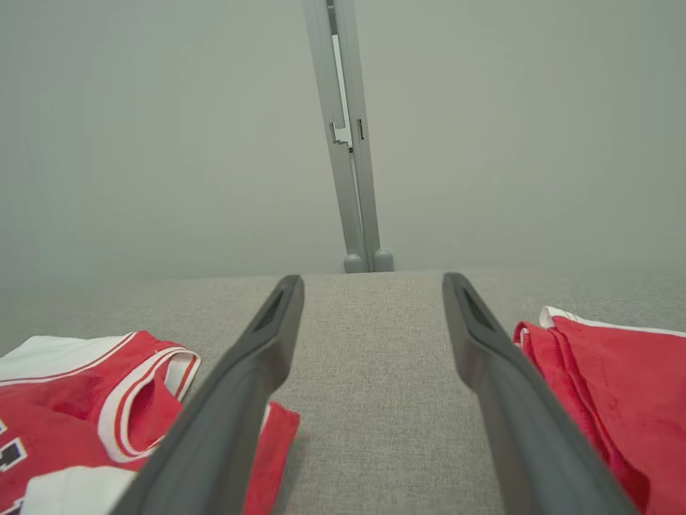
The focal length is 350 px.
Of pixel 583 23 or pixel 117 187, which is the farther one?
pixel 117 187

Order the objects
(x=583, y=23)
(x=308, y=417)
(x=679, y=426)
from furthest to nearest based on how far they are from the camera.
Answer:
(x=583, y=23) > (x=308, y=417) > (x=679, y=426)

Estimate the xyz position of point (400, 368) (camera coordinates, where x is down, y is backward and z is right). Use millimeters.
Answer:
(77, -243, 40)

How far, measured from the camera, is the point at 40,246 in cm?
74.9

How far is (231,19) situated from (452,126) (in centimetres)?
37.0

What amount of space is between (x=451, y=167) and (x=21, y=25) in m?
0.737

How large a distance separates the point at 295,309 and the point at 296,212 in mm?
561

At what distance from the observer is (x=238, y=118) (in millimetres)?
581

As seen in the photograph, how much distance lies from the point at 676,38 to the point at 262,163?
2.055 feet

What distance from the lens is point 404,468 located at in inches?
7.18

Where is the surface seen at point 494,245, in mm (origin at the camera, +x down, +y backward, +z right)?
(-22, -627, 276)

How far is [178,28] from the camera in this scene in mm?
531

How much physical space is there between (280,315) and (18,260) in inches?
38.32

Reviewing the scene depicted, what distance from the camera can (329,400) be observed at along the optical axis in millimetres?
228

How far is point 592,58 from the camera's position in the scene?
1.511ft

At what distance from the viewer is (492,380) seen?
7.3 centimetres

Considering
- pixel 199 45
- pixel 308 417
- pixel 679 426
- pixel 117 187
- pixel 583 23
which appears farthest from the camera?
pixel 117 187

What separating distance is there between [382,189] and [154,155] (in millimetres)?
407

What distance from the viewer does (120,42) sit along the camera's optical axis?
0.551 metres

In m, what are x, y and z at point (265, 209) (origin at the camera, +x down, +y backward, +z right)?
(-0.089, -0.650, -0.141)

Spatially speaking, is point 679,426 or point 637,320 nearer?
point 679,426

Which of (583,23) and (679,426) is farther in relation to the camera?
(583,23)

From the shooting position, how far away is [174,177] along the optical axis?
642 millimetres
